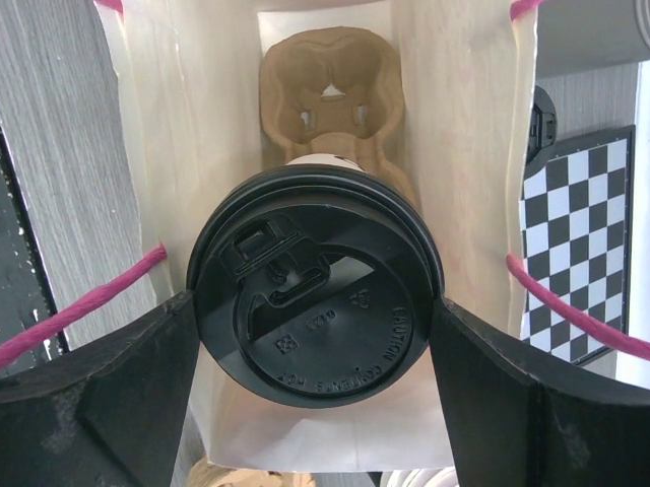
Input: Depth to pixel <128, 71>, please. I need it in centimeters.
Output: 12.9
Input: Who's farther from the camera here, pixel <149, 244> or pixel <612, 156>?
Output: pixel <612, 156>
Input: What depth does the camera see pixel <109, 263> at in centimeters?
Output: 35.7
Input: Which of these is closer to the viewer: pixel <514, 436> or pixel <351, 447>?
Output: pixel <514, 436>
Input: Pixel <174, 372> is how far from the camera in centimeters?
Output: 11.6
